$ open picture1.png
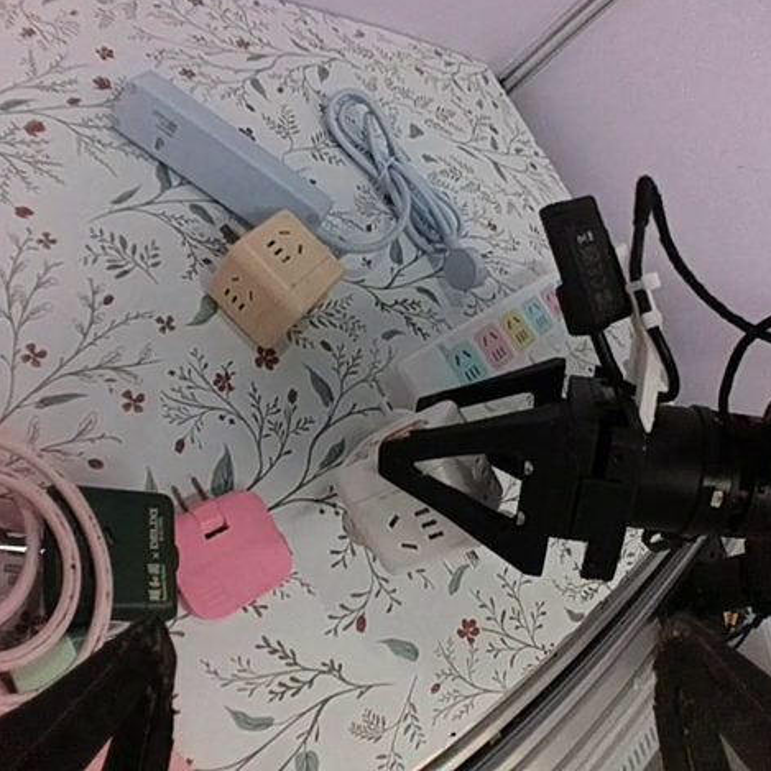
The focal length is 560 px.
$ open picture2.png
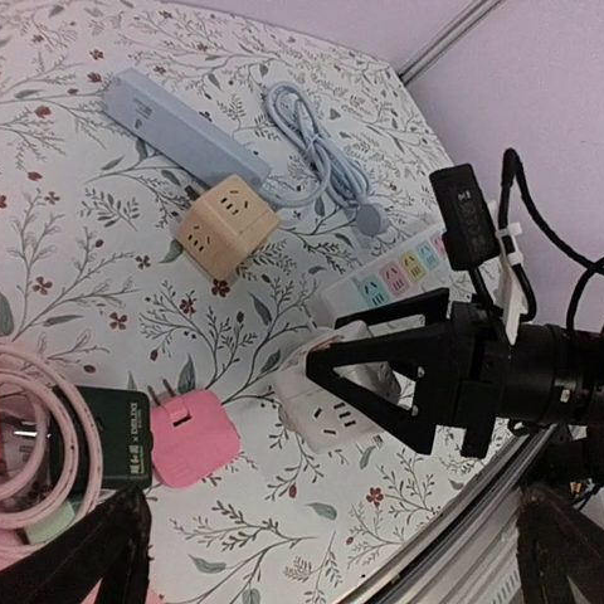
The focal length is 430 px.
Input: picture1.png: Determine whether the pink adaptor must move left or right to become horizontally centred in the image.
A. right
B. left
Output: A
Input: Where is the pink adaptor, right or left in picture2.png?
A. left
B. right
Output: A
